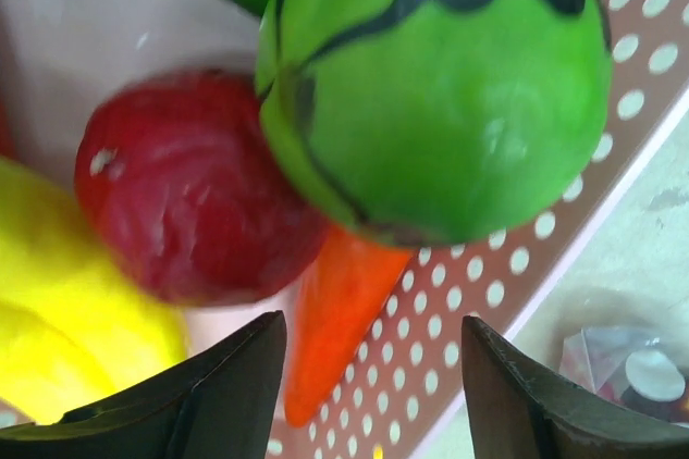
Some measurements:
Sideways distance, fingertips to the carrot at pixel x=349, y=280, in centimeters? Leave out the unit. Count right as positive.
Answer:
-1
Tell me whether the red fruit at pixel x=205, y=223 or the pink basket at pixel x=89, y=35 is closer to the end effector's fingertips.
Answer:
red fruit
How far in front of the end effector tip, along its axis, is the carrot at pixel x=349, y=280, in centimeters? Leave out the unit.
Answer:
4
